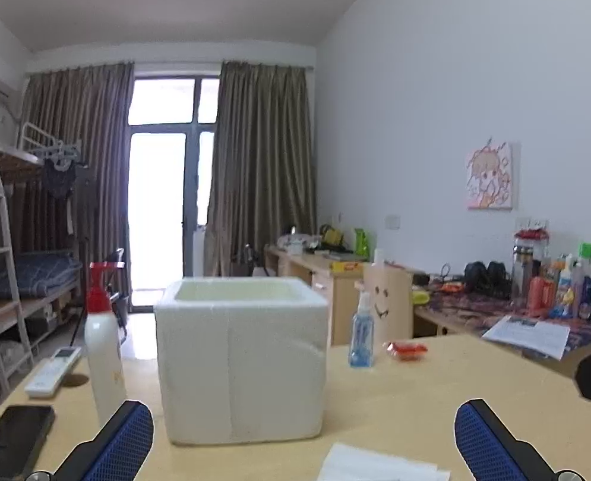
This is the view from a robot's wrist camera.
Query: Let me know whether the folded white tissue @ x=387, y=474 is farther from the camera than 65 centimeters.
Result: No
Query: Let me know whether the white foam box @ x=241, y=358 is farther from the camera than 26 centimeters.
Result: Yes
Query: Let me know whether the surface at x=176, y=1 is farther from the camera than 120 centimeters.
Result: Yes
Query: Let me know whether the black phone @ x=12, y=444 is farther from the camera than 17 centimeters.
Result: Yes
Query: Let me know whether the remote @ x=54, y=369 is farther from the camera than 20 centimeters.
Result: Yes
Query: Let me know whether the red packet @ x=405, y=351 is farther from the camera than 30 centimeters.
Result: Yes
